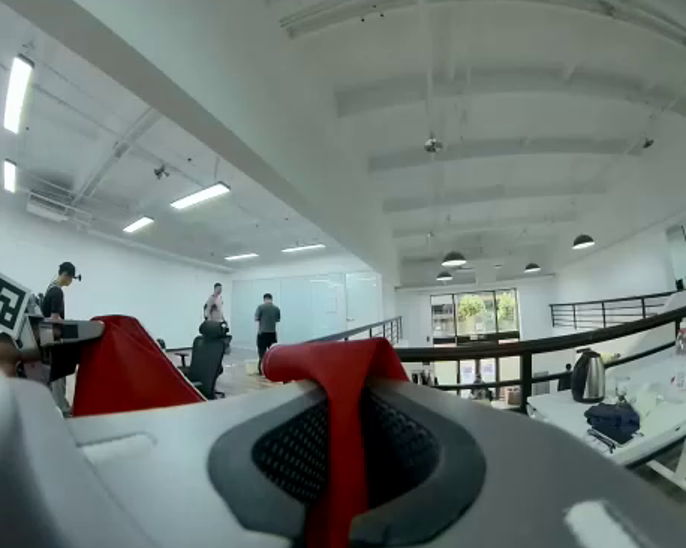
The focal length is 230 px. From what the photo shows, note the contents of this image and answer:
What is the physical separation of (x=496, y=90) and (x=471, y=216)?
358.1 cm

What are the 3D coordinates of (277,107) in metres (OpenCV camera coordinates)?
(-0.487, -1.205, 1.390)

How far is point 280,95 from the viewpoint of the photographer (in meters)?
1.411

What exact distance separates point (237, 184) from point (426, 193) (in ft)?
12.558

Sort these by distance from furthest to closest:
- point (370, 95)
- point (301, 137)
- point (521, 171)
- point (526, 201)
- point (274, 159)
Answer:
point (526, 201), point (521, 171), point (370, 95), point (301, 137), point (274, 159)

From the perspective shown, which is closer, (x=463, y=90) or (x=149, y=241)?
(x=463, y=90)

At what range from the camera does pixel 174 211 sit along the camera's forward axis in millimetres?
4746

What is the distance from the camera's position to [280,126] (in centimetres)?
144.5

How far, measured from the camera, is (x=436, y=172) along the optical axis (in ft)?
12.034

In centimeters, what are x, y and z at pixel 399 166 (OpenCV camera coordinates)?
(92.8, -179.0, 348.6)

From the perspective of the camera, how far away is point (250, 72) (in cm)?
109.2

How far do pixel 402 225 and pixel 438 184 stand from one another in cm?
176.1

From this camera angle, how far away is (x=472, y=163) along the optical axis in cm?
336.4

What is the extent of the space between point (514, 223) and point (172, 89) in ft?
21.534

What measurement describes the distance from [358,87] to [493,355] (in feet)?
9.486

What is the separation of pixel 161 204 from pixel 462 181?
6.549m

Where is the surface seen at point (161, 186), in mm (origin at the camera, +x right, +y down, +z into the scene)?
(-3640, -1701, 3679)

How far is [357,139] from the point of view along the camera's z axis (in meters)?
3.104

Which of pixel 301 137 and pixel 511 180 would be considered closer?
pixel 301 137

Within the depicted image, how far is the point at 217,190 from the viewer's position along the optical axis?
2.781 metres

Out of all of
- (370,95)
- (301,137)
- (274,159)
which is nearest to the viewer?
(274,159)

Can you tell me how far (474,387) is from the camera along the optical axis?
1.143 m

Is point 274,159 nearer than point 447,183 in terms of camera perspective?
Yes
